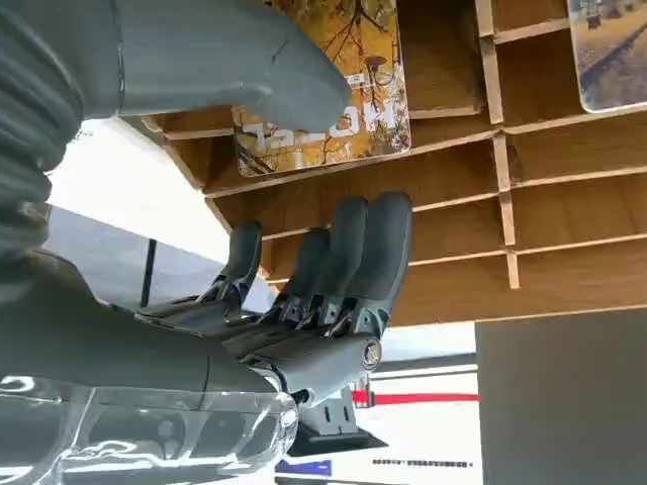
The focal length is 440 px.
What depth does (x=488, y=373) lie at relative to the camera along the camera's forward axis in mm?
268

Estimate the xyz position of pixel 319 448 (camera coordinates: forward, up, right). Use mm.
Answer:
(1202, -570, -8)

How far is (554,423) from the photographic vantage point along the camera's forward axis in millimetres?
235

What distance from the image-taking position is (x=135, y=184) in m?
0.309

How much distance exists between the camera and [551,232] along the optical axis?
16.0cm

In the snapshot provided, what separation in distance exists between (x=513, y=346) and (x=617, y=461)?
0.079 m

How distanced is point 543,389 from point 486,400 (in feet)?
0.110

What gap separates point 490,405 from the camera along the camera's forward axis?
0.846 feet

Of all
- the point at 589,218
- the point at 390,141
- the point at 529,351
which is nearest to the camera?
the point at 390,141

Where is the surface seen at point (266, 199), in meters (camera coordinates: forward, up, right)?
(0.172, 0.017, -0.022)

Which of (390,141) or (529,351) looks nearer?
(390,141)

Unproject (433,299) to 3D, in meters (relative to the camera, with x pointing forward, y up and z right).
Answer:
(0.203, -0.027, 0.052)

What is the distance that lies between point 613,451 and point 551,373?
0.048 metres

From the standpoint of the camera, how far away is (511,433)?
9.61 inches

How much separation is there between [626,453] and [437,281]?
13.4 cm

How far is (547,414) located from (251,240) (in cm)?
19.6

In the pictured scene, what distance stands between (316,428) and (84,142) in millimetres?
1181

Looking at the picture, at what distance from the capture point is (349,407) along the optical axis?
141.5 cm

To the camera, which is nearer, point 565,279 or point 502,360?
point 565,279

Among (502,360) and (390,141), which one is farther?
(502,360)

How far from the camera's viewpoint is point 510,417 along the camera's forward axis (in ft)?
0.817

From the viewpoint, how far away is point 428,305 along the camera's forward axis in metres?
0.204

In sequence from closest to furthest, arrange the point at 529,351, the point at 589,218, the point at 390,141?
the point at 390,141 < the point at 589,218 < the point at 529,351
